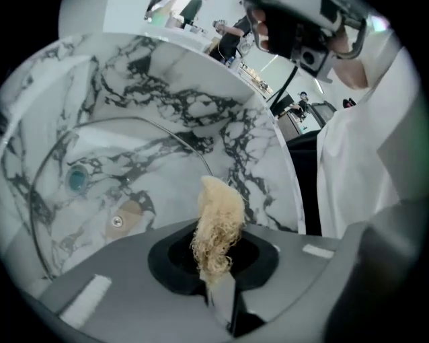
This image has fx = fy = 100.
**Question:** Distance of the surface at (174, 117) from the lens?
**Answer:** Approximately 22.2 centimeters.

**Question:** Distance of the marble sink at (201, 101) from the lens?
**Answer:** Approximately 18.6 centimeters.

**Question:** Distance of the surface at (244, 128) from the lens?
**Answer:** Approximately 17.4 centimeters.

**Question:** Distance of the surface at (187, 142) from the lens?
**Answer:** Approximately 23.6 centimeters.

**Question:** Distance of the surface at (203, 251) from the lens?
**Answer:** Approximately 7.8 centimeters.

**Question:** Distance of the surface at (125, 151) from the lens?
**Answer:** Approximately 15.6 centimeters.

